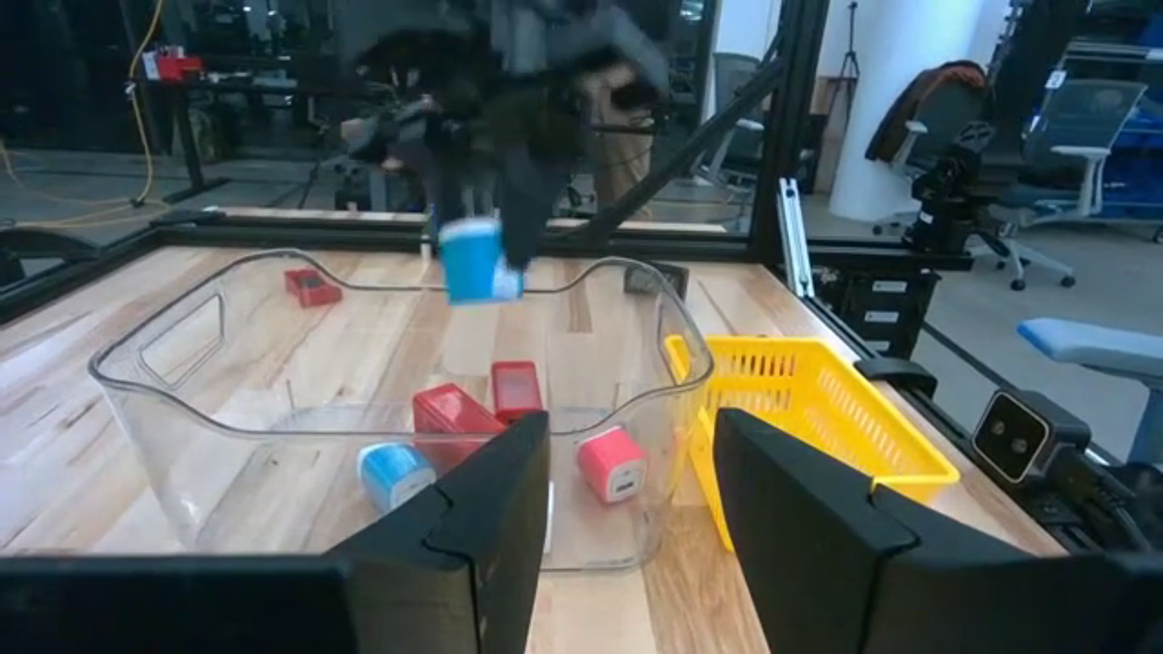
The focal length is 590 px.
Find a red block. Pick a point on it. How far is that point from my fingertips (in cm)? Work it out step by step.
Where the fingertips would meet: pixel (639, 436), depth ~ 11.0 cm
Red block: pixel (515, 373), depth ~ 36.5 cm
Forward = object depth - fingertip depth = 36.5 - 11.0 = 25.5 cm
Right of the fingertips ~ -5.3 cm
Down from the fingertips ~ 0.6 cm
Total distance = sqrt(forward**2 + right**2 + down**2) = sqrt(25.5**2 + (-5.3)**2 + 0.6**2) = 26.1 cm
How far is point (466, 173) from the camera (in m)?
0.292
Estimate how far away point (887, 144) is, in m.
3.705
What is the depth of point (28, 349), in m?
0.461
